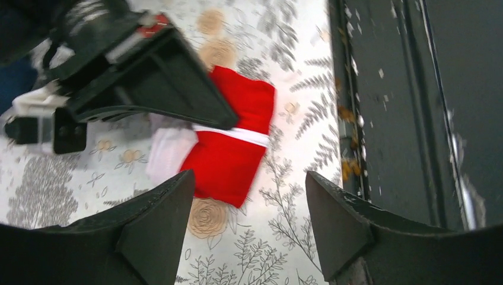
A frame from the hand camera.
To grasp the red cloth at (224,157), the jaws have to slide left.
